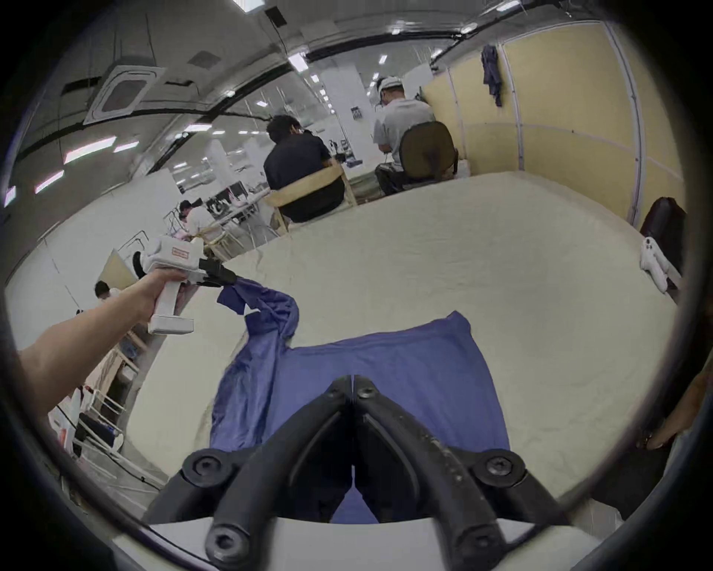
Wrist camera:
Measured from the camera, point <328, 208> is 1.3 m away.
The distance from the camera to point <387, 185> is 1.7 m.
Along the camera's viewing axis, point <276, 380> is 0.4 m out.
